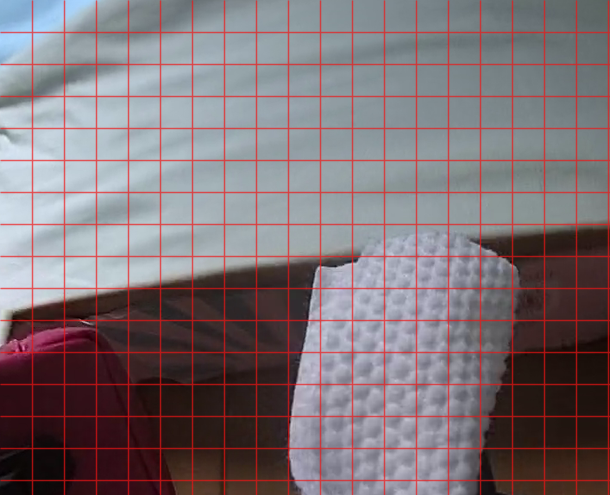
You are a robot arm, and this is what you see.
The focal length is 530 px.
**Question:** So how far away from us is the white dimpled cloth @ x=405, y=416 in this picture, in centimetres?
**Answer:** 9.4

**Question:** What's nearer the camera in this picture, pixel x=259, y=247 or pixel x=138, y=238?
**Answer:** pixel x=259, y=247

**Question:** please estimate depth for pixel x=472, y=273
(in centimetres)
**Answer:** 11.1

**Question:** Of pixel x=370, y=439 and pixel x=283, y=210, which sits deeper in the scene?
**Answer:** pixel x=283, y=210

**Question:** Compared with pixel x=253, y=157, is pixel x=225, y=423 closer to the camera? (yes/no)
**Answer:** Yes

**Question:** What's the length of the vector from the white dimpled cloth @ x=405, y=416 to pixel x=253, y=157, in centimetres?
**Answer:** 29.9

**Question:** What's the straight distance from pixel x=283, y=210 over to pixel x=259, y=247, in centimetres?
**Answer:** 2.8

